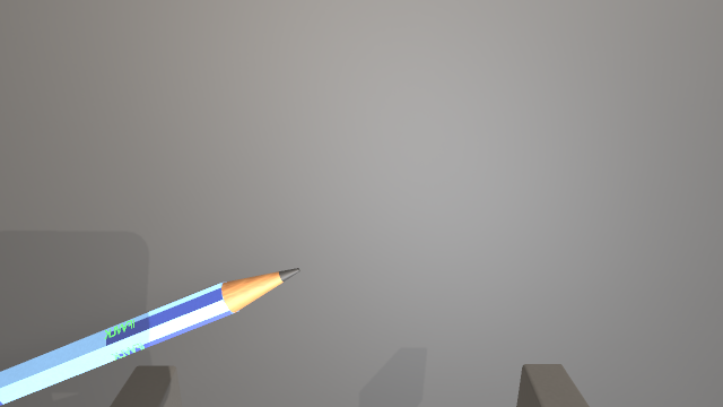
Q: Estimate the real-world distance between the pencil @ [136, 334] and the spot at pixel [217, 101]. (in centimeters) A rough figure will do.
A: distance from the pencil @ [136, 334] to the spot at pixel [217, 101] is roughly 7 centimeters
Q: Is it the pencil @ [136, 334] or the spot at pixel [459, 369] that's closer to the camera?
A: Looking at the pencil @ [136, 334] and the spot at pixel [459, 369], the camera sits closer to the pencil @ [136, 334].
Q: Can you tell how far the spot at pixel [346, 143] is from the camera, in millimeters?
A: Measured from the camera, the spot at pixel [346, 143] is 147 millimeters away.
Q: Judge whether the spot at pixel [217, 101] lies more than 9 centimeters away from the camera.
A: yes
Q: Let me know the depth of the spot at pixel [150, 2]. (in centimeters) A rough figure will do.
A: In this image, the depth of the spot at pixel [150, 2] is roughly 13 centimeters.
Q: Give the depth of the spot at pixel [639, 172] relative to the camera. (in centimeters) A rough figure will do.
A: The camera is separated from the spot at pixel [639, 172] by 16 centimeters.
